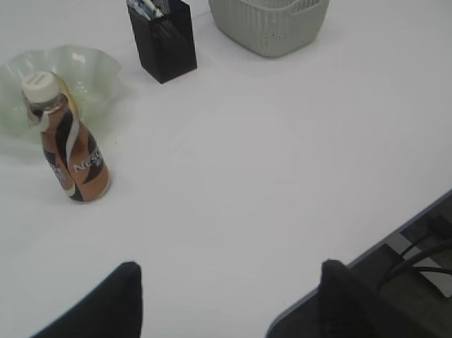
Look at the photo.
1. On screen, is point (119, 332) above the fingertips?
No.
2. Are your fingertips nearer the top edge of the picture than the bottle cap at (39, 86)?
No.
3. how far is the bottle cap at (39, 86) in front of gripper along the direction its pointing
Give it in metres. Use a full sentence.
The approach depth from the fingertips to the bottle cap at (39, 86) is about 0.298 metres.
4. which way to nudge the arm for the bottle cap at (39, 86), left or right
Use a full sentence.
To bring the tool in line with the bottle cap at (39, 86), nudge it left.
